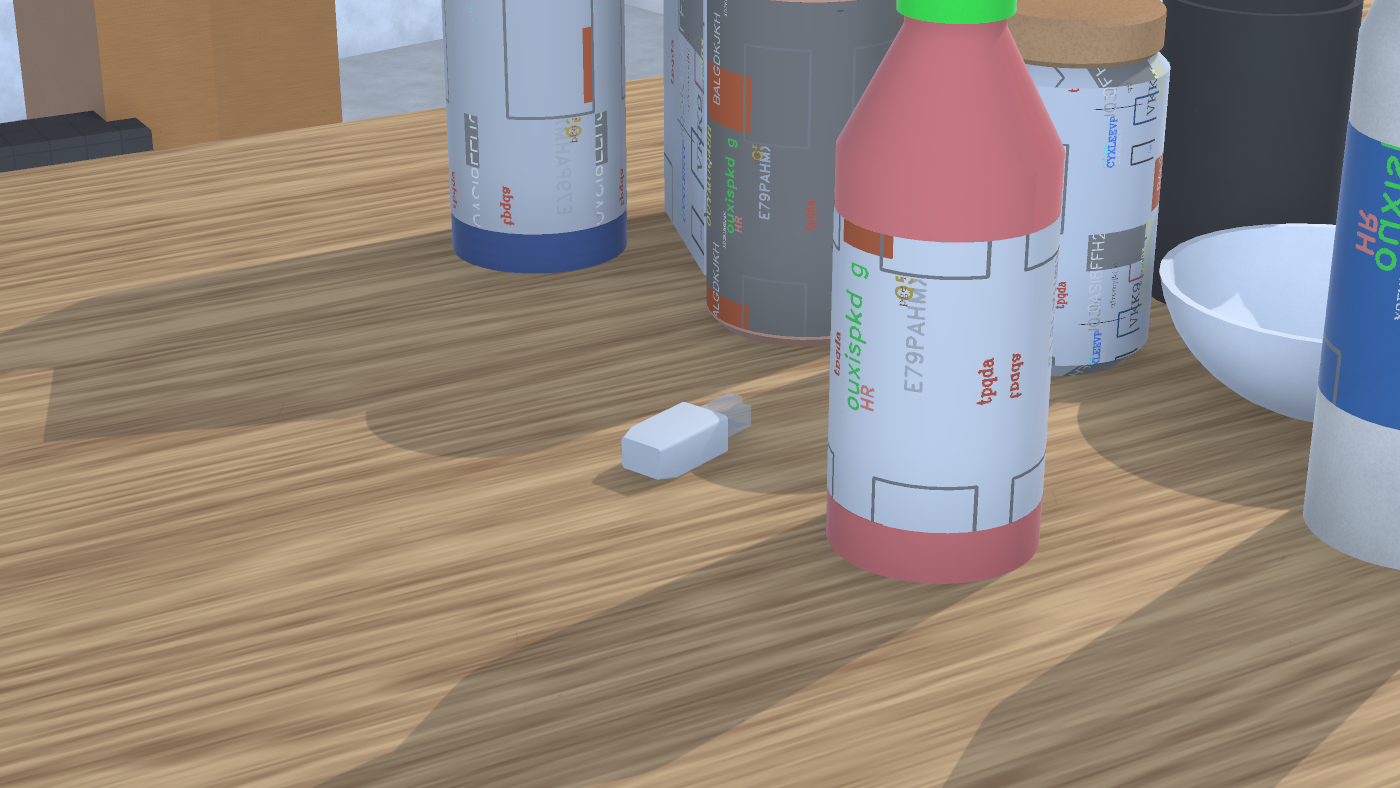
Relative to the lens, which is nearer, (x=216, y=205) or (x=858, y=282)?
(x=858, y=282)

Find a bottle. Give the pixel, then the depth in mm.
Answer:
[943, 303], 571 mm

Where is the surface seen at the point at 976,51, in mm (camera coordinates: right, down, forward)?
(68, -85, 561)

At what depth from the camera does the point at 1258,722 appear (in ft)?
1.76

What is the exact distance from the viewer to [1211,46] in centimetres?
75.1

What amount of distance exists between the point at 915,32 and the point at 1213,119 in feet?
0.74

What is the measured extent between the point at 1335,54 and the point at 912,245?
253 millimetres

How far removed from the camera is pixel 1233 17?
2.440ft

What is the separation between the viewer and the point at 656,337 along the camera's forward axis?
0.77 meters

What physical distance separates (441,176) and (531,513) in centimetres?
31.9

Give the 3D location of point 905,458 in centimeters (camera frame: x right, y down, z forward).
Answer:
(5.3, 1.7, 59.0)

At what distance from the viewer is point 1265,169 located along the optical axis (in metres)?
0.76

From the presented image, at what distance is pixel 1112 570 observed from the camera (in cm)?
60.9

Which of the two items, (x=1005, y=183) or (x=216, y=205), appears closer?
(x=1005, y=183)

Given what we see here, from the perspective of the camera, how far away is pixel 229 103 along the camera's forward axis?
2.99 meters

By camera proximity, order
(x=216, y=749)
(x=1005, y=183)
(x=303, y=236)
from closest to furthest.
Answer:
1. (x=216, y=749)
2. (x=1005, y=183)
3. (x=303, y=236)

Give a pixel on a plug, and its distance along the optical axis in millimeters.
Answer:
(684, 437), 660 millimeters

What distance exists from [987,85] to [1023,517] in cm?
11.9

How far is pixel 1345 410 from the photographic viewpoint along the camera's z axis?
23.90 inches
